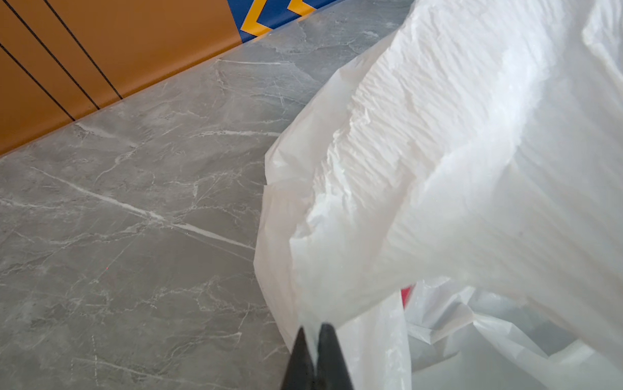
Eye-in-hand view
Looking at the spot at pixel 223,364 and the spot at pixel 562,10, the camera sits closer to the spot at pixel 562,10.
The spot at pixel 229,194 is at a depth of 37.5 centimeters.
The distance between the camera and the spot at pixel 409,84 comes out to 12.9 centimeters.
